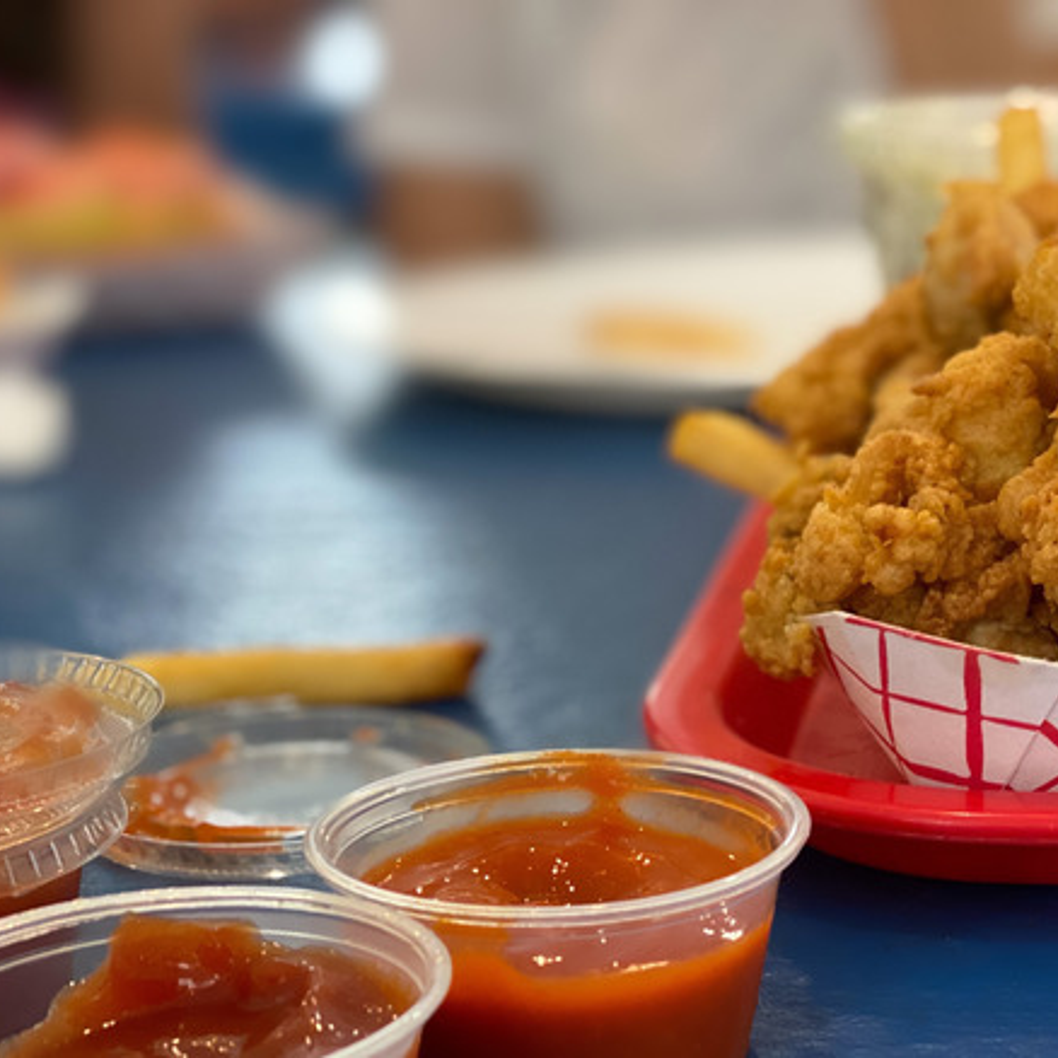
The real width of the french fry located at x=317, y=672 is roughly 1.2 cm.
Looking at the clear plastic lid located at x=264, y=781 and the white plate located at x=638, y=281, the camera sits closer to the clear plastic lid.
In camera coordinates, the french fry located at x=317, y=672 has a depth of 59.9 cm.
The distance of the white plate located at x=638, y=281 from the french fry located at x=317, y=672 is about 45.1 cm.
